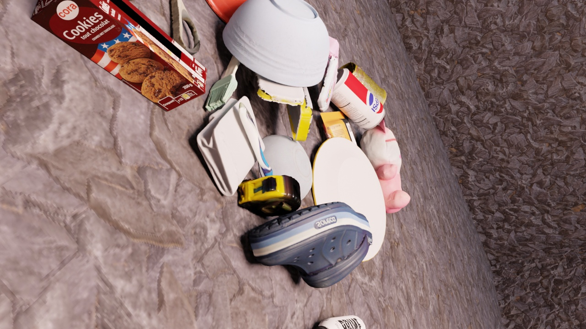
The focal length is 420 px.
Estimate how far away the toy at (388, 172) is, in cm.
95.9
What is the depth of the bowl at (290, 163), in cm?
59.3
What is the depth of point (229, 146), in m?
0.475
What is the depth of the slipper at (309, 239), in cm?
54.3
